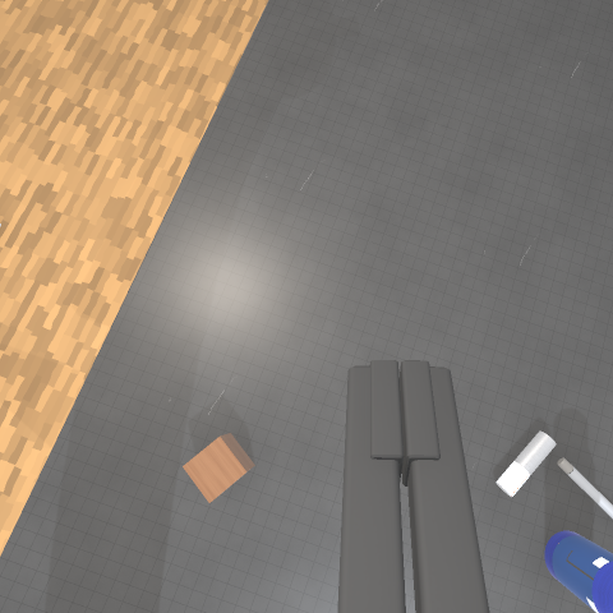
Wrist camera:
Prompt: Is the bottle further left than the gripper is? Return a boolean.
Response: false

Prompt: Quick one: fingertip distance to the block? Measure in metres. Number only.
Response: 0.294

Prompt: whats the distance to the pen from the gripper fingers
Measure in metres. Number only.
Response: 0.388

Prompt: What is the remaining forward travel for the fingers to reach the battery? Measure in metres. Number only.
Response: 0.106

